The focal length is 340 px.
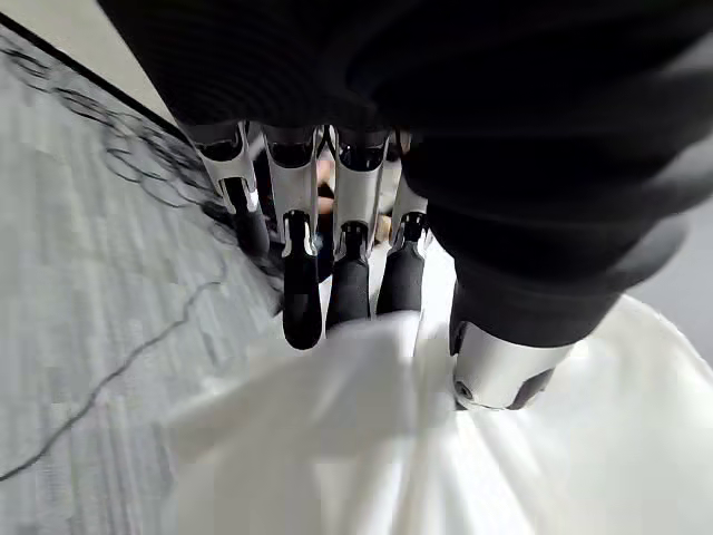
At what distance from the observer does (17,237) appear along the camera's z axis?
2.605 feet

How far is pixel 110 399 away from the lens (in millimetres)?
724

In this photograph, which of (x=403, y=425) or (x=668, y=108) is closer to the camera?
(x=668, y=108)

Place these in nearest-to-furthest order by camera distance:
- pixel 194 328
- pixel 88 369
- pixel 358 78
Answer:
pixel 358 78 < pixel 88 369 < pixel 194 328

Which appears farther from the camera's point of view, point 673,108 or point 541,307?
point 541,307

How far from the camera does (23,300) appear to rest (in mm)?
716

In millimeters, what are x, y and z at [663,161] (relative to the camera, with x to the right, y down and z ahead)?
(39, -15, 44)

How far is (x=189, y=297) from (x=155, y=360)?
271mm

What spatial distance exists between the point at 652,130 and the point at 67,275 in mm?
1093

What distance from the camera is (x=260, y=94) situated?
0.249 feet

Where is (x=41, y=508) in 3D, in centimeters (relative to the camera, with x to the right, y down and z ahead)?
(-52.3, 37.3, 53.7)

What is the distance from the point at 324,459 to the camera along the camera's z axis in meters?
0.134

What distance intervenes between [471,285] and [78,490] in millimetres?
825

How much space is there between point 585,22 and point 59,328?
989mm

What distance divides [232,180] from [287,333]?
68mm

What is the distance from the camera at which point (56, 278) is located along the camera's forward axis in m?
0.802

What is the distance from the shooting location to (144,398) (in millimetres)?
776

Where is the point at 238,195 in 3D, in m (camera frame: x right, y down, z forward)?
(-0.052, -0.034, 0.139)

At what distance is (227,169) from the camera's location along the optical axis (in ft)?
0.421

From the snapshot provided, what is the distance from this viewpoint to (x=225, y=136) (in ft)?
0.369

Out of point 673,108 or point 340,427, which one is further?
point 340,427

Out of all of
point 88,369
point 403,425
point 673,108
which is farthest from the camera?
point 88,369

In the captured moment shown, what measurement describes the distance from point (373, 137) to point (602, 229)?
9.2 cm
